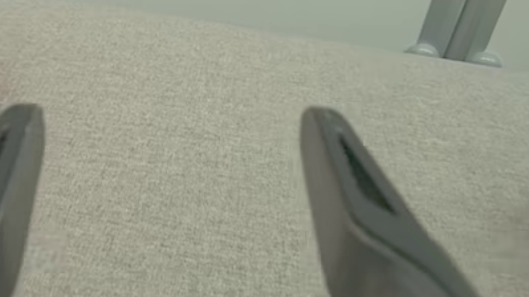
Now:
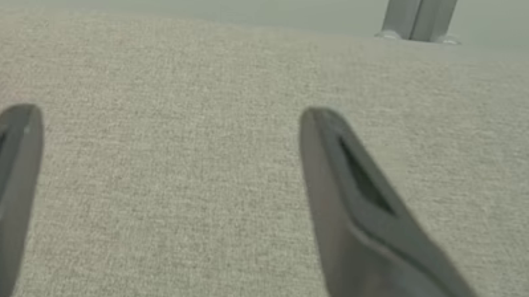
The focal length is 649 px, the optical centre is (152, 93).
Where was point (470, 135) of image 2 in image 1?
out of view
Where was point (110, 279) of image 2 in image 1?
out of view
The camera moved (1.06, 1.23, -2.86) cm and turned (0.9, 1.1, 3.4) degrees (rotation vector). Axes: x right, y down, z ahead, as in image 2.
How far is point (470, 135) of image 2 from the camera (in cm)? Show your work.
Same point in image 1: out of view, so can't triangulate
Depth ~ 33.7 cm
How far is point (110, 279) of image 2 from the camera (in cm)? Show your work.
Same point in image 1: out of view, so can't triangulate
Depth ~ 24.8 cm
